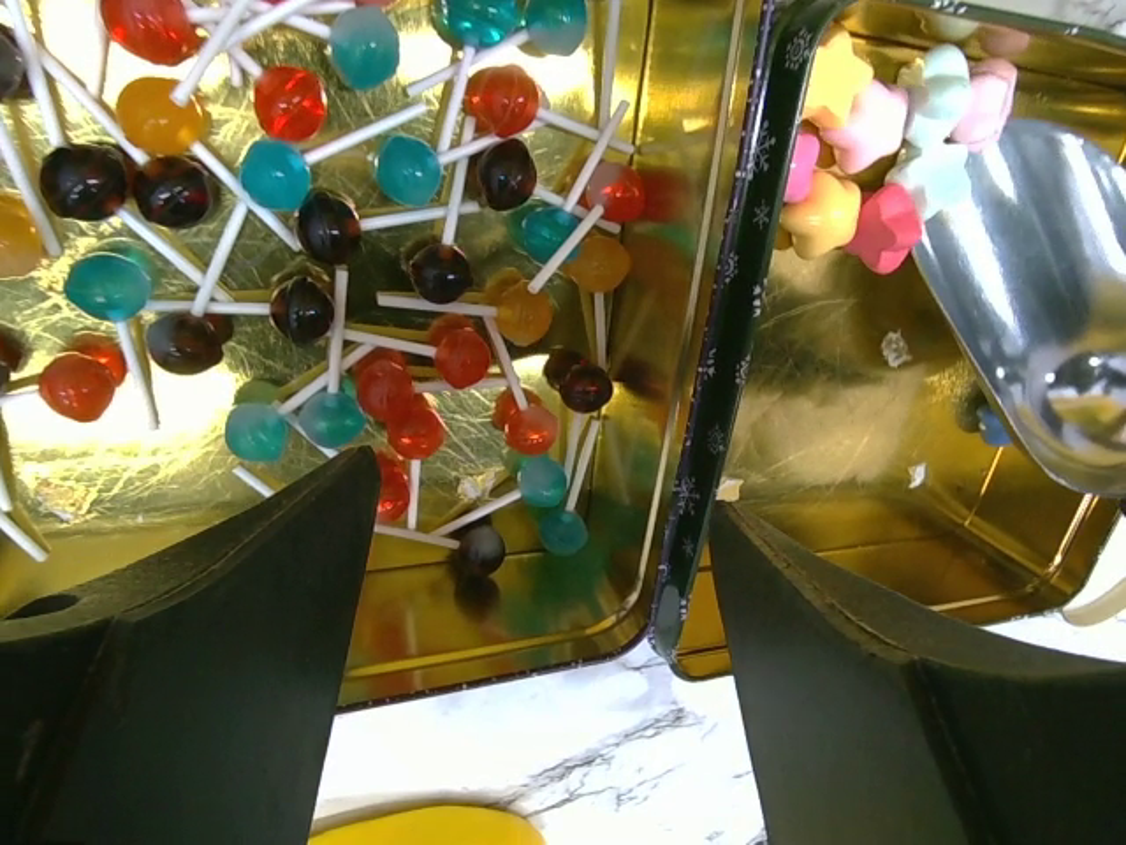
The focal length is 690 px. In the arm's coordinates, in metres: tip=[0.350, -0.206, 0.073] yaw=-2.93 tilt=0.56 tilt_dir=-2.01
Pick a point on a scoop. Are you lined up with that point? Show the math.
Scoop: pixel (1038, 300)
Spot straight below the gripper: (476, 421)
Offset right in the image ≈ 0.167 m
Offset up in the image ≈ 0.027 m
Image right, in the arm's axes = (cos(yaw), sin(yaw)) = (cos(-2.93), sin(-2.93)) = (-0.978, -0.210)
Image up, in the arm's axes = (-sin(yaw), cos(yaw)) = (0.210, -0.978)
Move = offset right × image right + offset up × image up = 0.167 × (-0.978, -0.210) + 0.027 × (0.210, -0.978) = (-0.158, -0.061) m
New position = tip + move = (0.350, -0.206) + (-0.158, -0.061) = (0.192, -0.267) m
Length of the move = √((-0.158)² + (-0.061)²) = 0.169 m
Lined up (within 0.02 m)? 0.169 ≥ 0.02, so no
